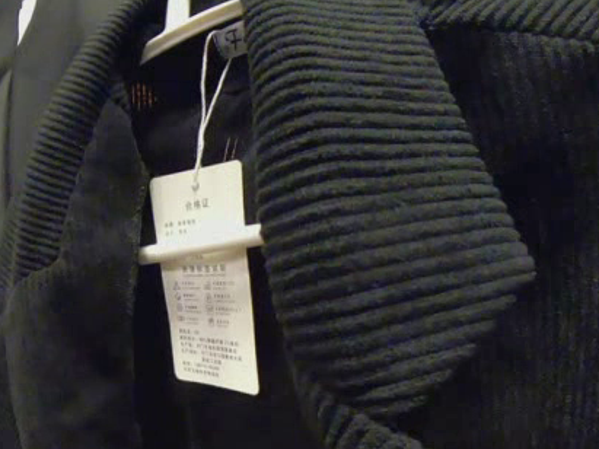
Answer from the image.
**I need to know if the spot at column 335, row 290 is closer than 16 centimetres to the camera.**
yes

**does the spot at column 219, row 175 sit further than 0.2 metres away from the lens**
no

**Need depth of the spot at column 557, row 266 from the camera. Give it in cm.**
9.4 centimetres

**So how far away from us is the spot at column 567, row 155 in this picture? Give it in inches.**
3.7 inches

